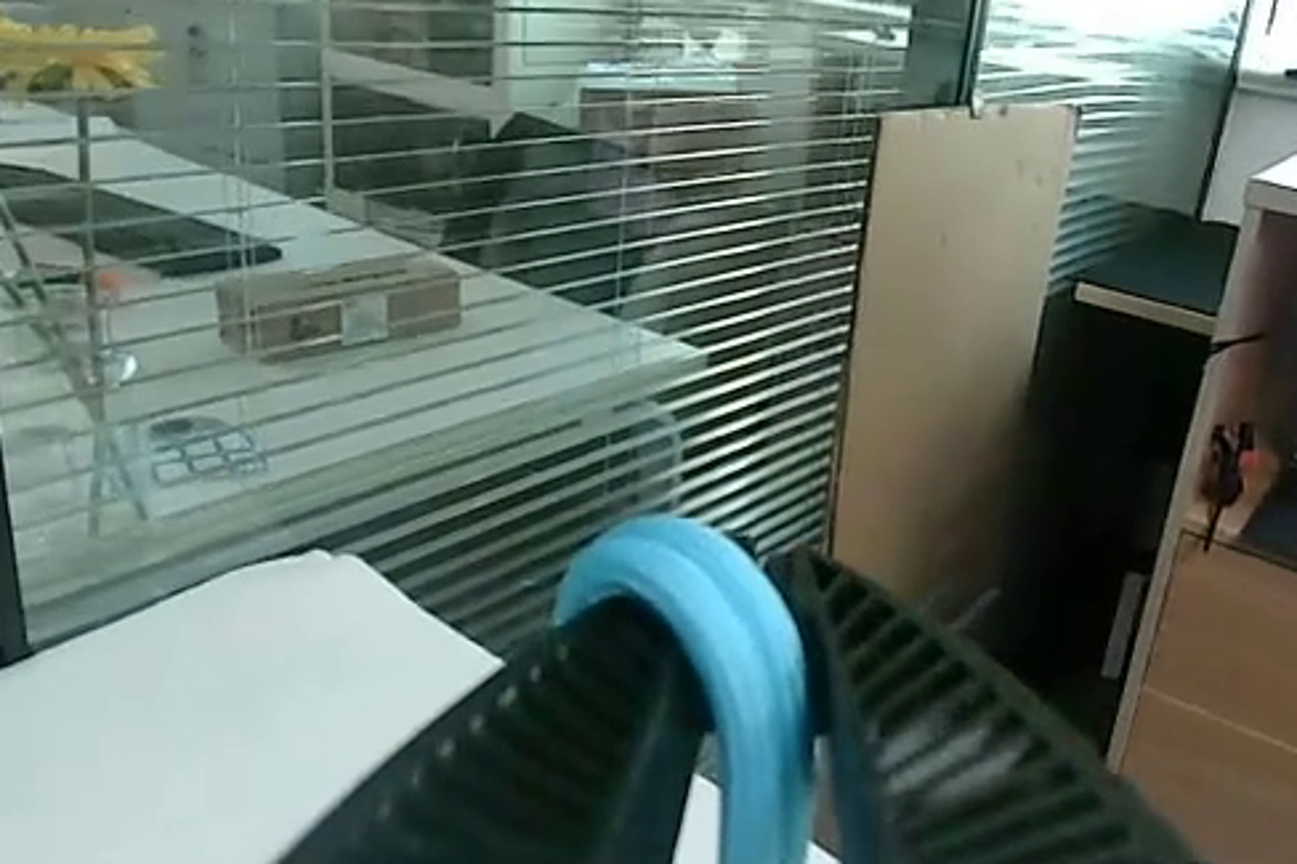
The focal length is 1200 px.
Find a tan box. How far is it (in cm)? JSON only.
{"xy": [277, 312], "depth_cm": 77.0}
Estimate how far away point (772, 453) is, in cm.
127.1
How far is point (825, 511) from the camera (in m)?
1.382
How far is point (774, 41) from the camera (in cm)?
110.7
